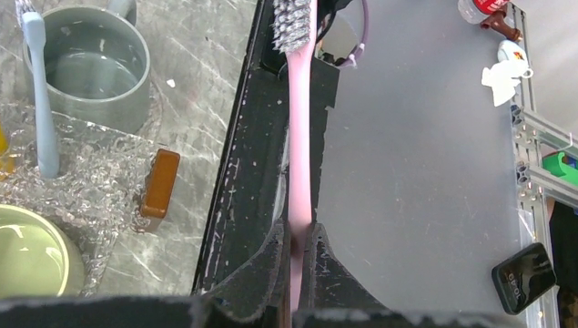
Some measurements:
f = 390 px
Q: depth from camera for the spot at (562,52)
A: 108.6 centimetres
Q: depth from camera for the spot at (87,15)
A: 35.7 centimetres
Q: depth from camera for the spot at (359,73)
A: 58.2 centimetres
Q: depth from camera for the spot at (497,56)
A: 76.3 centimetres
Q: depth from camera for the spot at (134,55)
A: 38.9 centimetres
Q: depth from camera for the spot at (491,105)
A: 70.4 centimetres
